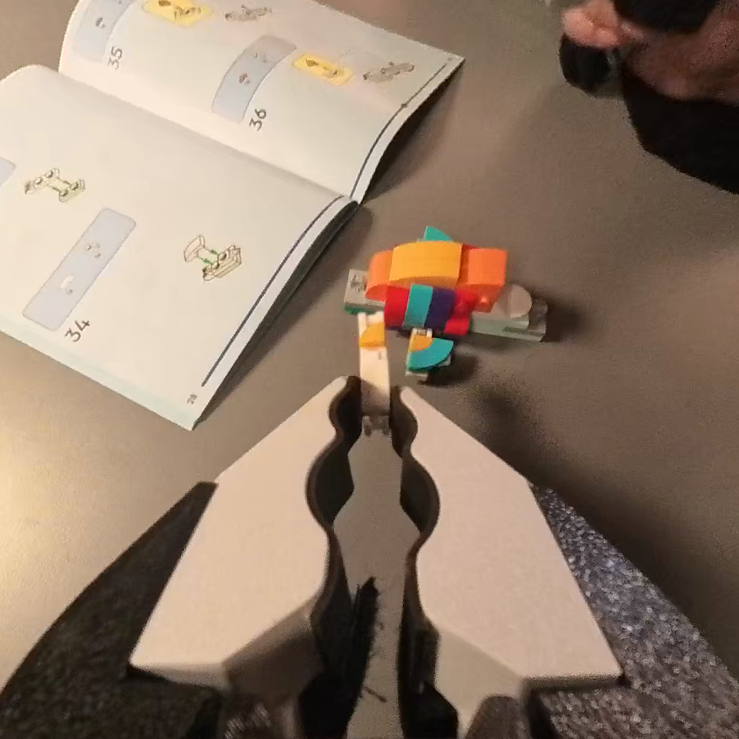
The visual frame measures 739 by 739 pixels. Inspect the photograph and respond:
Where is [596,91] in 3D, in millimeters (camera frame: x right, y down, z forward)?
(120, -142, 290)

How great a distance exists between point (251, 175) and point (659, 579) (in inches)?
8.90

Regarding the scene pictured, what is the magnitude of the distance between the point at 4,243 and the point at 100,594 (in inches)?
7.78

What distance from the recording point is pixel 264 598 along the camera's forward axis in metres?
0.068

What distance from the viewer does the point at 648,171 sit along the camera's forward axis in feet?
0.853

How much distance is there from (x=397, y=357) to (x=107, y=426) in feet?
0.361

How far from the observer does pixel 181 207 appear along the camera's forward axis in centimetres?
21.9

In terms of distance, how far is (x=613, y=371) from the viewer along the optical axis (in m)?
0.199

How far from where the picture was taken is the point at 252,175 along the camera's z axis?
232mm

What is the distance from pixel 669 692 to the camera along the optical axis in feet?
0.184

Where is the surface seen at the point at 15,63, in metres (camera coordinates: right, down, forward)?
(-0.180, -0.150, 0.277)

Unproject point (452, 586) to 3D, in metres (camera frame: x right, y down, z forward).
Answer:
(0.012, 0.034, 0.071)

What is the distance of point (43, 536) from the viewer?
6.13 inches

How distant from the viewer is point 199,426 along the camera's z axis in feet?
0.587

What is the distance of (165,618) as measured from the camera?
6.5 centimetres
